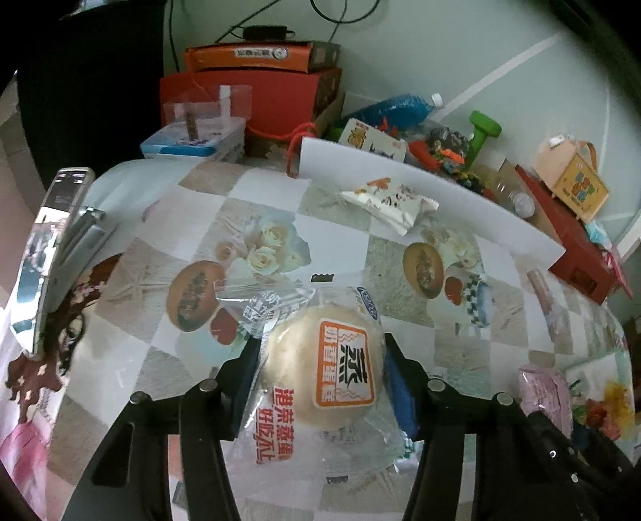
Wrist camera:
From the lens, the bun packet at (325, 369) is about 8.2 centimetres away.
Looking at the spot at (353, 76) and the spot at (201, 227), the camera sits closer to the spot at (201, 227).
Checking the spot at (525, 333) against the spot at (164, 97), the one with less depth is the spot at (525, 333).
Seen from the camera, the spot at (313, 205) lies at a depth of 20.3 centimetres.
Between the spot at (171, 304) and the spot at (469, 333), the object deeper in the scene is the spot at (469, 333).
The spot at (353, 76) lies at a distance from the bun packet at (325, 369) of about 54.7 centimetres.
